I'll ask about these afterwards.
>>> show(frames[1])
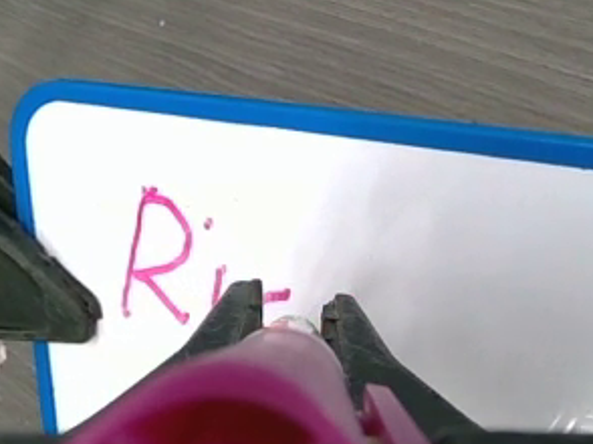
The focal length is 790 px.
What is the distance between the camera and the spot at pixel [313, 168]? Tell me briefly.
Roughly 18.6 centimetres.
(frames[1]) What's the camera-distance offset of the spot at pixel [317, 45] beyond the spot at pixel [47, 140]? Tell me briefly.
15.5 centimetres.
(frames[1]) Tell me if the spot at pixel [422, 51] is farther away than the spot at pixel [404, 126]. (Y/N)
Y
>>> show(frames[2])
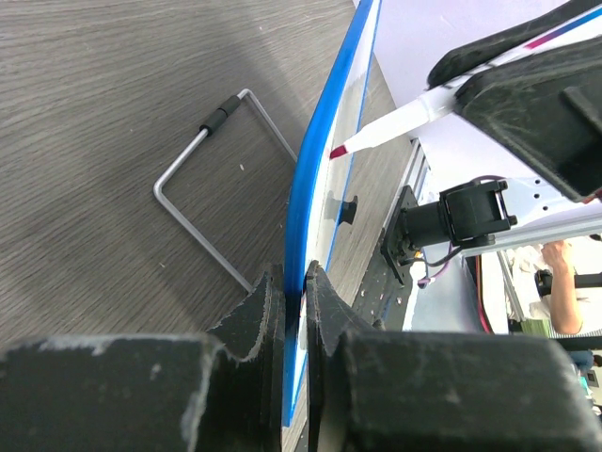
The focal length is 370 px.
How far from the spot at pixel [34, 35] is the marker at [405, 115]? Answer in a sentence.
It comes to 19.9 centimetres.
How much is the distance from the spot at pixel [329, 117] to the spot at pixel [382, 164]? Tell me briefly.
~49.1 centimetres
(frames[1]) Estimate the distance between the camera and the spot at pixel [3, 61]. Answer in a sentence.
I'd say 45.7 centimetres.
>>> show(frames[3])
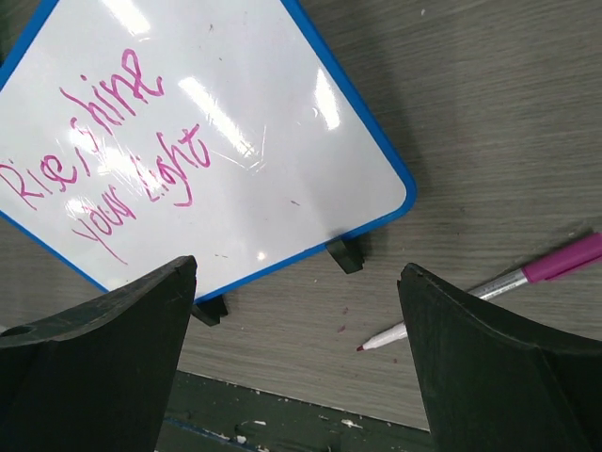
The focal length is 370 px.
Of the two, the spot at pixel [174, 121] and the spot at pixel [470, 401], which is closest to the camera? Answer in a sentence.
The spot at pixel [470, 401] is closest.
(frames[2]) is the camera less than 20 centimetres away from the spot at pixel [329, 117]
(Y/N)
Y
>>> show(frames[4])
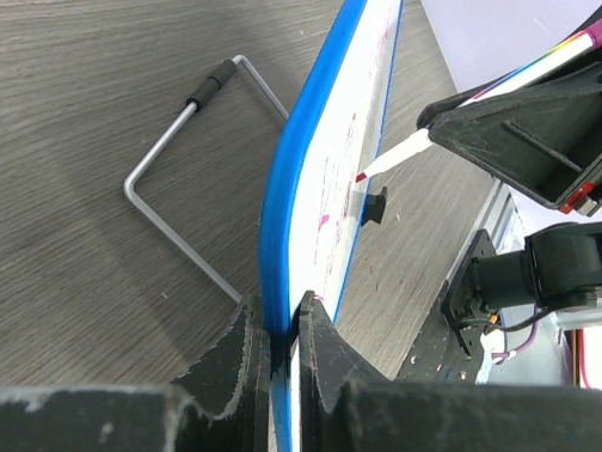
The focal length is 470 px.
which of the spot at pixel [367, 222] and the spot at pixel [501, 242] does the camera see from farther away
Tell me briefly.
the spot at pixel [501, 242]
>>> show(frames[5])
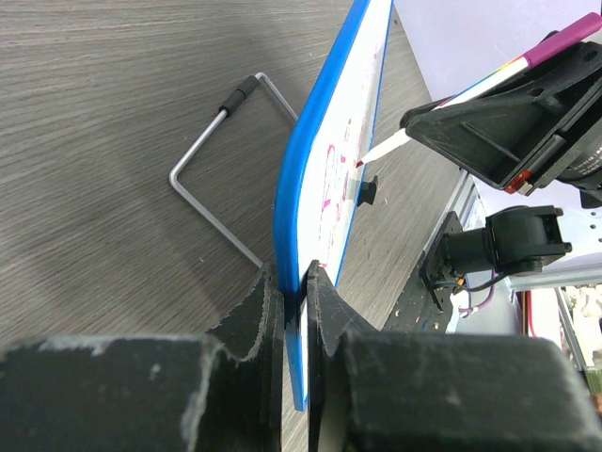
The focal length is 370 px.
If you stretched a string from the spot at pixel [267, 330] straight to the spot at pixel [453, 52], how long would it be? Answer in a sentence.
It comes to 74.8 centimetres.
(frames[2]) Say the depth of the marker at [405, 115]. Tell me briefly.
Maybe 12.5 centimetres.
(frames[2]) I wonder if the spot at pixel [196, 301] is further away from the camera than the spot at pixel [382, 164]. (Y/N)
N
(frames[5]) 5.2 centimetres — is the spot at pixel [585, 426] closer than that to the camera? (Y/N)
Y
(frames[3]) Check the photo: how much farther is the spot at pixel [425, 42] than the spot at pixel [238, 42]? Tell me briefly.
Around 5.6 centimetres deeper.
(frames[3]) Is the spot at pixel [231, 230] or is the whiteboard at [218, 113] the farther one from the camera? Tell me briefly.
Looks like the spot at pixel [231, 230].
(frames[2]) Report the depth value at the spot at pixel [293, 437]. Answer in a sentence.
It's about 28.0 centimetres away.
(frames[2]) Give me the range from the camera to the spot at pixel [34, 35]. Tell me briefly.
Estimated at 19.3 centimetres.
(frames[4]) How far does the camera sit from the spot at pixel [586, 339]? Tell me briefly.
87.0 centimetres from the camera.
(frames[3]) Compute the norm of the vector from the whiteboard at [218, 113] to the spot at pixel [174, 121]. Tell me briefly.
About 2.9 centimetres, straight-line.
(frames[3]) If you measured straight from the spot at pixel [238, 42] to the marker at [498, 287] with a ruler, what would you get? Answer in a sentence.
That's roughly 21.2 centimetres.
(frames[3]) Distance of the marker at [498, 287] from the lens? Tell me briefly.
About 23.4 centimetres.
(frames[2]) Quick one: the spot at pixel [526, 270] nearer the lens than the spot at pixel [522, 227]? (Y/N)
N
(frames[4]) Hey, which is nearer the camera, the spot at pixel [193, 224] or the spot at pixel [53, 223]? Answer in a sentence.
It's the spot at pixel [53, 223].
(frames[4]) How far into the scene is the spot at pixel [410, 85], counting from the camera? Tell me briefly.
59.6 centimetres.
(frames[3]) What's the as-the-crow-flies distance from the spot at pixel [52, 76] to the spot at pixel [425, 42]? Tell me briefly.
Just about 23.1 centimetres.
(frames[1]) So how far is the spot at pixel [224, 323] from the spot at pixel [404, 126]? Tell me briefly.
Somewhere around 6.8 centimetres.
